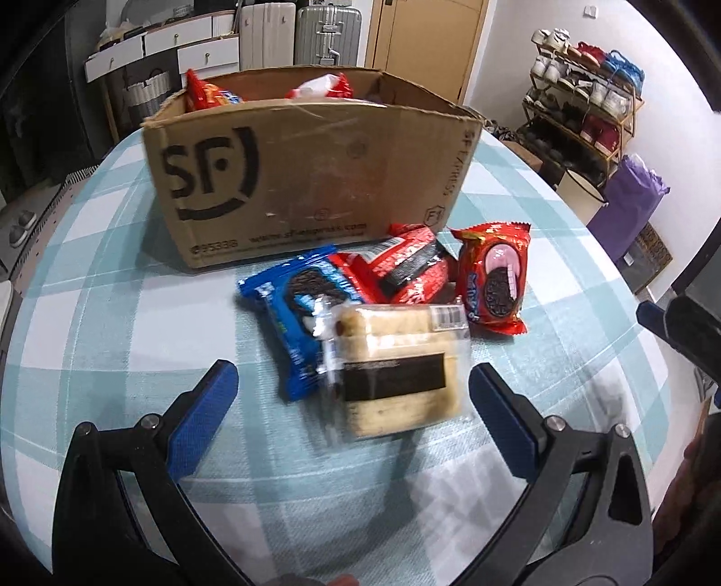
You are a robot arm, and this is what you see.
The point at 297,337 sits 13.2 cm from the camera.
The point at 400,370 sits 11.5 cm from the camera.
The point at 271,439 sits 12.3 cm from the camera.
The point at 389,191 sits 17.7 cm from the camera.
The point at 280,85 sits 21.6 cm from the camera.
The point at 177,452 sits 5.5 cm from the camera.
